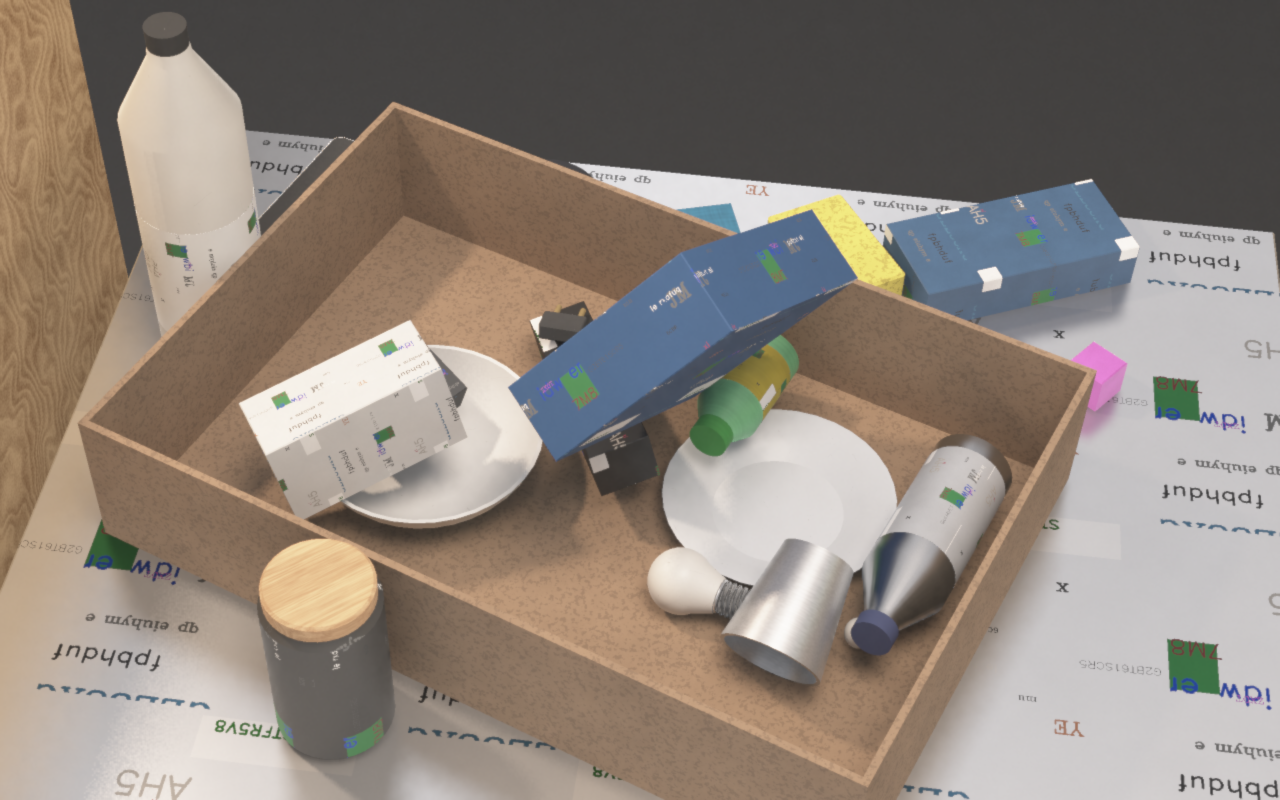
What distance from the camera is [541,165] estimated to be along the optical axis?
167.5cm

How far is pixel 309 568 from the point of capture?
4.476 feet

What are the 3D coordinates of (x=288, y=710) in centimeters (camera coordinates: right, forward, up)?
(-23.1, 140.5, -20.4)

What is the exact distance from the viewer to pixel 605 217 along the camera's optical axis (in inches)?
66.09

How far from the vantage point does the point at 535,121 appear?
3.17 metres

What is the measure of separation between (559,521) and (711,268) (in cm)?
30.0

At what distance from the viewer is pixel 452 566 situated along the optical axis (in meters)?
1.55

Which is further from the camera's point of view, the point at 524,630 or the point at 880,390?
the point at 880,390

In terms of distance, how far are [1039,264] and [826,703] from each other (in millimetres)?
447

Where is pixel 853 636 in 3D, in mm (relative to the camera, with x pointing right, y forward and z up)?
(146, 1461, -162)

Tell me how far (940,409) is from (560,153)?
1567mm

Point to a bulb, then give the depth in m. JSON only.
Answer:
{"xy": [692, 585], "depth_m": 1.493}

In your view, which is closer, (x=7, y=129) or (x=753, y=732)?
(x=753, y=732)

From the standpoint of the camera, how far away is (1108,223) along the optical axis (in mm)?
1758

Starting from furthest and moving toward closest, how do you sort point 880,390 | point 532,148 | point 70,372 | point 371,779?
point 532,148, point 70,372, point 880,390, point 371,779

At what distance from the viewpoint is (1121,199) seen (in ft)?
10.10

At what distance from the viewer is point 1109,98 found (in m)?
3.23

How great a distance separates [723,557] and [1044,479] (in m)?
0.23
